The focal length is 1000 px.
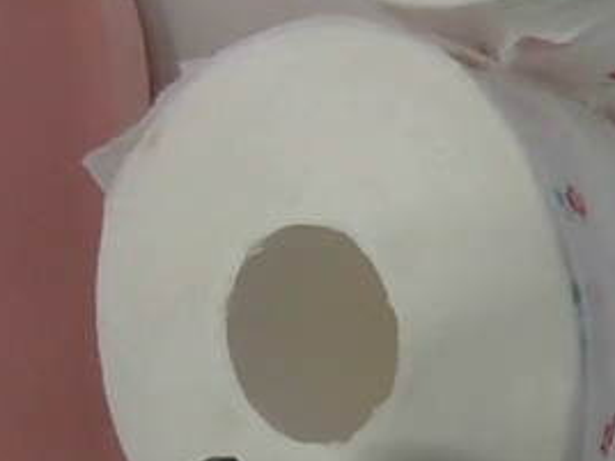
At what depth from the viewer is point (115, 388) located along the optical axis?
21.0 cm

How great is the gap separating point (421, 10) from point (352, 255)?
44 millimetres

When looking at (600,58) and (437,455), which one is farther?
(600,58)

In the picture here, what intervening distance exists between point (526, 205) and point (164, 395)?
3.34 inches

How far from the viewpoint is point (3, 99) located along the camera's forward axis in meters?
0.38

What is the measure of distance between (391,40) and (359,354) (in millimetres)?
55

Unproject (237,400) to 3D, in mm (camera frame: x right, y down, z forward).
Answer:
(-12, 32, 191)

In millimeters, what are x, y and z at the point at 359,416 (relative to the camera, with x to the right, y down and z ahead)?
(9, 33, 181)

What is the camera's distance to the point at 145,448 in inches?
8.04

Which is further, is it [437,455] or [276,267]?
[276,267]

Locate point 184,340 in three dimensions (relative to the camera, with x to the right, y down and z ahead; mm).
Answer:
(-22, 21, 199)

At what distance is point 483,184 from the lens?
0.16 meters

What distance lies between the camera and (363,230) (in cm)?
17.5

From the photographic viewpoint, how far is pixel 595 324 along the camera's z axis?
6.15 inches

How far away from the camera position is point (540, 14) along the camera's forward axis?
0.17 m

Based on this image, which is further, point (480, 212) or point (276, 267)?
point (276, 267)

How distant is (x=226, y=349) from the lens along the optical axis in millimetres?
193

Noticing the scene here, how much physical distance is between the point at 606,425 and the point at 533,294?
0.03 metres

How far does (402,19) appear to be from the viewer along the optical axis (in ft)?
0.60

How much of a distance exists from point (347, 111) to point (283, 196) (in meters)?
0.02
